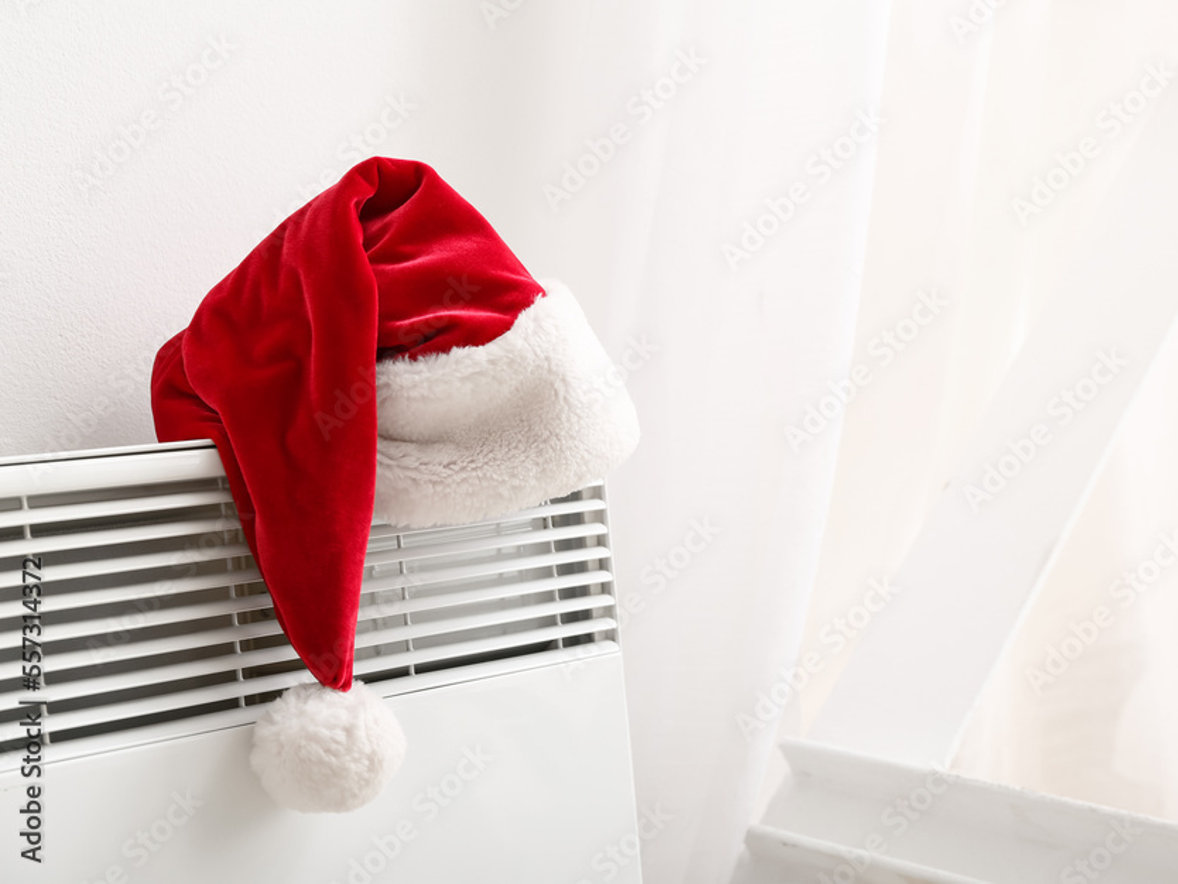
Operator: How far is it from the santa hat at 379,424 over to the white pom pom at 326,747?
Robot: 0.168 m.
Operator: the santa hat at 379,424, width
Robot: 0.240 m.
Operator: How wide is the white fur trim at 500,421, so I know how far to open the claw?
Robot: 0.091 m.
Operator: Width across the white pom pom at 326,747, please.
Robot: 0.078 m.
